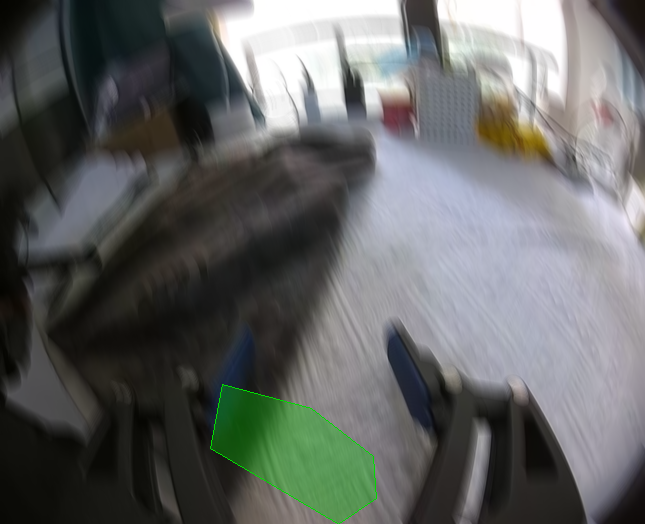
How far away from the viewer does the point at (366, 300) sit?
15.1 cm
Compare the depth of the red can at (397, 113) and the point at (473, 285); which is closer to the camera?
the point at (473, 285)
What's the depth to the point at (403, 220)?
19.7 cm
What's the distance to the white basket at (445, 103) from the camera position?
27.1 cm
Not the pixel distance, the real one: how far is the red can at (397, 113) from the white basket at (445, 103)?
8.6 cm
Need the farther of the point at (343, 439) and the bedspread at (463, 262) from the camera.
the bedspread at (463, 262)
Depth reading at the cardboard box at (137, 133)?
38.3 cm
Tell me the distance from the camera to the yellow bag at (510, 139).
24.1 cm
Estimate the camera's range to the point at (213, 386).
7.0 cm
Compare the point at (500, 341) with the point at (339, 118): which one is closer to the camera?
the point at (500, 341)
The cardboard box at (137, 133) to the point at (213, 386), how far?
58.1 cm
